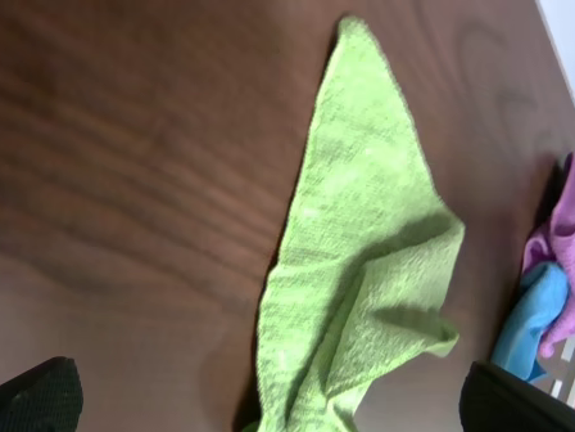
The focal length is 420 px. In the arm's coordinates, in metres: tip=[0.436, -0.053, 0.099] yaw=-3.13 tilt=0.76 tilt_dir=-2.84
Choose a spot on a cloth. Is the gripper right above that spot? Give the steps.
Cloth: pixel (349, 322)
Where the gripper would land: (88, 262)
Gap right in the image ≈ 0.150 m
Gap up in the image ≈ -0.068 m
Image right, in the arm's axes = (cos(yaw), sin(yaw)) = (cos(-3.13), sin(-3.13)) = (-1.000, -0.012)
Image up, in the arm's axes = (-sin(yaw), cos(yaw)) = (0.012, -1.000)
Move = gap right × image right + gap up × image up = 0.150 × (-1.000, -0.012) + (-0.068) × (0.012, -1.000) = (-0.151, 0.066) m
Goal = tip + move = (0.436, -0.053) + (-0.151, 0.066) = (0.285, 0.013) m
Length of the move = √((-0.151)² + 0.066²) = 0.165 m
Lined up (within 0.02 m)? 0.165 ≥ 0.02, so no
